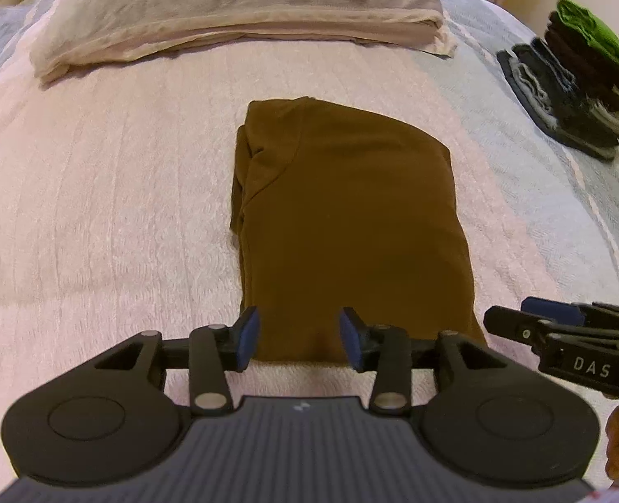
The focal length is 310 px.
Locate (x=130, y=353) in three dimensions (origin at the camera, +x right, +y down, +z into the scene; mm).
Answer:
(-53, 31, 74)

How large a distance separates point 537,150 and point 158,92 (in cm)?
61.4

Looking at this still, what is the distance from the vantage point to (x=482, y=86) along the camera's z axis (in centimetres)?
44.0

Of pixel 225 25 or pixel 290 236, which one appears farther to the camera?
pixel 225 25

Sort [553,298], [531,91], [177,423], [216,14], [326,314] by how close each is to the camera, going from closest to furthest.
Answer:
[177,423] → [326,314] → [553,298] → [216,14] → [531,91]

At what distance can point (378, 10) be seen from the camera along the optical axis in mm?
374

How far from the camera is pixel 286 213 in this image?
0.810ft

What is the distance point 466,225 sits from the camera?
30.6cm

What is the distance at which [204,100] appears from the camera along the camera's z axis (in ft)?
1.10

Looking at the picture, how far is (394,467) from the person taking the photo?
0.139ft

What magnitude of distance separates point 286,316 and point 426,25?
1.757 ft

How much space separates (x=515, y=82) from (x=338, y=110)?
551 millimetres

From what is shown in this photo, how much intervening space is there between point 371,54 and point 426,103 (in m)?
0.14

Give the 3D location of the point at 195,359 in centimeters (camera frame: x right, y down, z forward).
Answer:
(-3.1, 3.0, 7.5)

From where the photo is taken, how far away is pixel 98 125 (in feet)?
0.99

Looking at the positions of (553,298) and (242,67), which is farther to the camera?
(242,67)

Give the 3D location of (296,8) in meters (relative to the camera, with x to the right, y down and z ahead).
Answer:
(-0.019, -0.375, 0.353)

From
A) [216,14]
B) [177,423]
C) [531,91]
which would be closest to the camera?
[177,423]

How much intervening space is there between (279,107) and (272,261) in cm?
17.1

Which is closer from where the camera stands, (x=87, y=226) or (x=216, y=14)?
(x=87, y=226)

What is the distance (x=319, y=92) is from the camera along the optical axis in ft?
1.18

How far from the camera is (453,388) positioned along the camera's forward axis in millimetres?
61

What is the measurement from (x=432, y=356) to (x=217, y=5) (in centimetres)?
49.3
